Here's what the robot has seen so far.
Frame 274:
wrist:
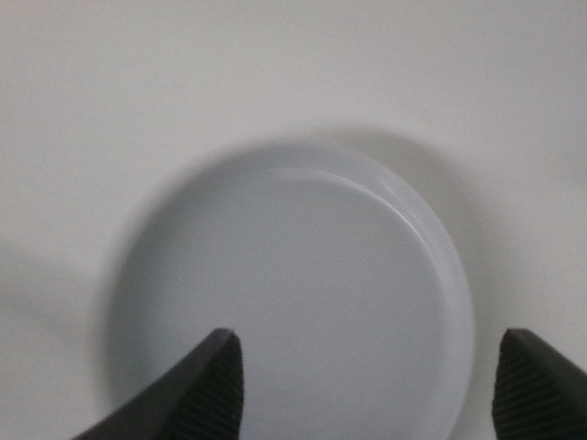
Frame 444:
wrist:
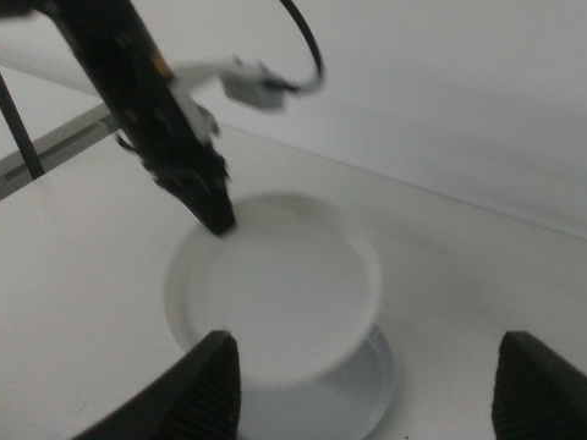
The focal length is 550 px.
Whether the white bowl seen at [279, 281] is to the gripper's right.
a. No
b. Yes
a. No
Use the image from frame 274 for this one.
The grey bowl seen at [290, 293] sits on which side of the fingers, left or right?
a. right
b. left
b. left
